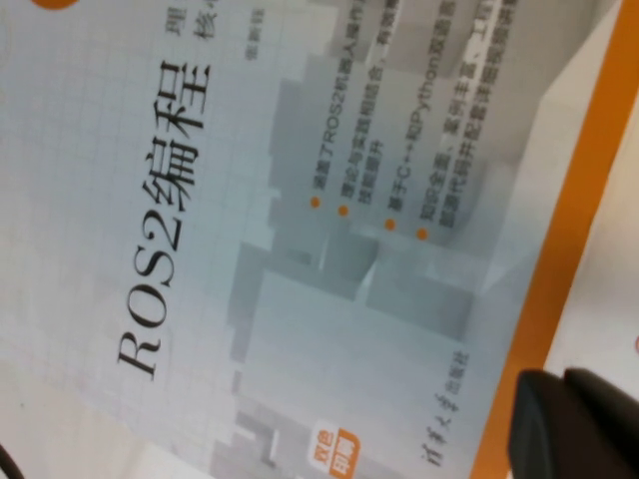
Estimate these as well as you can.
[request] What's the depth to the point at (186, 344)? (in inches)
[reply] 6.6 inches
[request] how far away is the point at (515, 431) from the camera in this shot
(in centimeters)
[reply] 11.7 centimeters
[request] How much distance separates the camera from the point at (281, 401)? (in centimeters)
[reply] 15.5 centimeters
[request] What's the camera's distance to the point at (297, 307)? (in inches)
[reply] 5.9 inches
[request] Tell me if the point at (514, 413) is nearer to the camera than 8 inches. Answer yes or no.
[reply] yes
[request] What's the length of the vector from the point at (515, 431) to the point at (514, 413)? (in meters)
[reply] 0.003 meters
